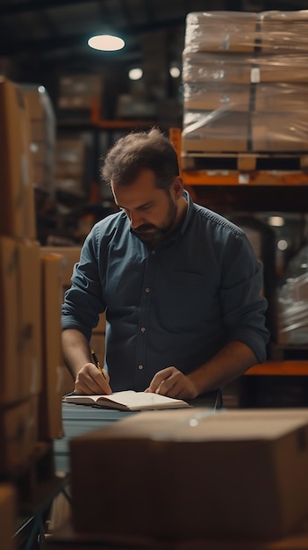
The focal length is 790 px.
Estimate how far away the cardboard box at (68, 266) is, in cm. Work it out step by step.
Edges: (64, 246), (65, 289)
Real span ≈ 24.6 cm
Apparent span = √((65 - 64)² + (289 - 246)²) = 43 px
Depth = focal length × real span / apparent span = 790 × 24.6 / 43 = 452.0 cm
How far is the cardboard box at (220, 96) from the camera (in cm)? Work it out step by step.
Edges: (183, 96), (249, 98)
Real span ≈ 36.1 cm
Apparent span = √((249 - 183)² + (98 - 96)²) = 66 px
Depth = focal length × real span / apparent span = 790 × 36.1 / 66 = 432.1 cm
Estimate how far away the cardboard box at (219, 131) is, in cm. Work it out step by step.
Edges: (182, 131), (247, 131)
Real span ≈ 35.7 cm
Apparent span = 247 - 182 = 65 px
Depth = focal length × real span / apparent span = 790 × 35.7 / 65 = 433.9 cm
